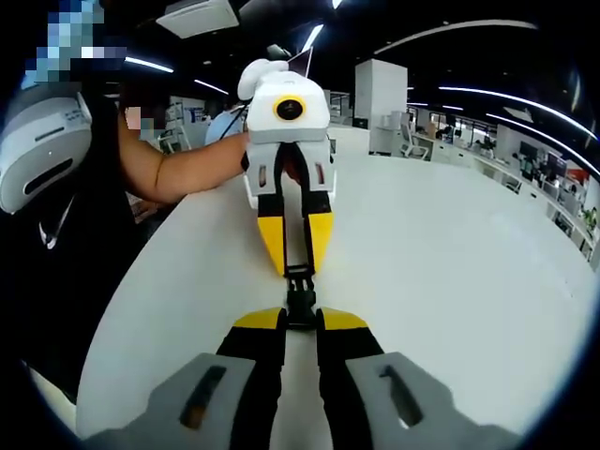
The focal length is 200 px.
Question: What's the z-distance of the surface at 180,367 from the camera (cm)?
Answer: I'd say 8.9 centimeters.

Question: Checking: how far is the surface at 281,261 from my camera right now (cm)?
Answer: 16.6 centimeters, roughly.

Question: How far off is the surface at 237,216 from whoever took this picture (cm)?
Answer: Its depth is about 26.4 centimeters.

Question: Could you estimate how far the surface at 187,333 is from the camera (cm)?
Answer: Approximately 11.4 centimeters.

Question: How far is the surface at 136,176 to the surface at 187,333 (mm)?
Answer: I'd say 338 millimeters.

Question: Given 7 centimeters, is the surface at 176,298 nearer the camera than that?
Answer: No.

